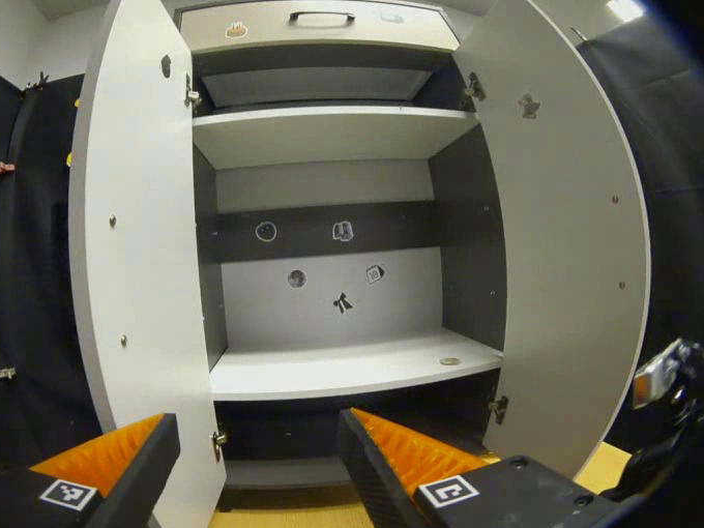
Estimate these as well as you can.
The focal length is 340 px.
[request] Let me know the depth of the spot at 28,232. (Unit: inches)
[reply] 25.0
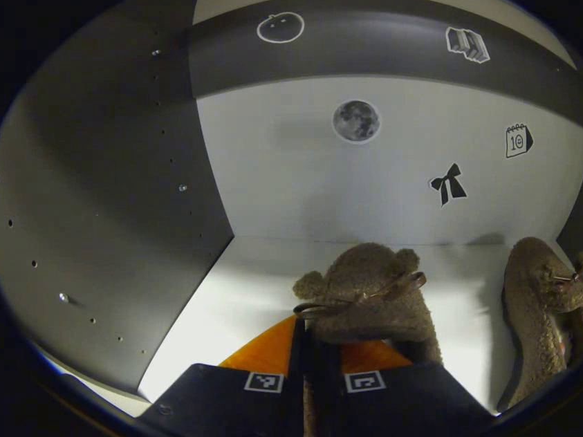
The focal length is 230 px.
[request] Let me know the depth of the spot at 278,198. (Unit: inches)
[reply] 8.7
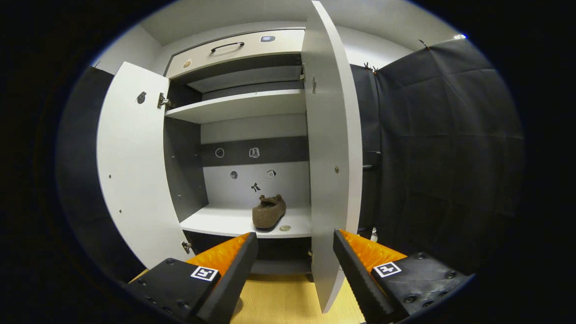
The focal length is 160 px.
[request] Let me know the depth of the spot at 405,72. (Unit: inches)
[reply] 26.3
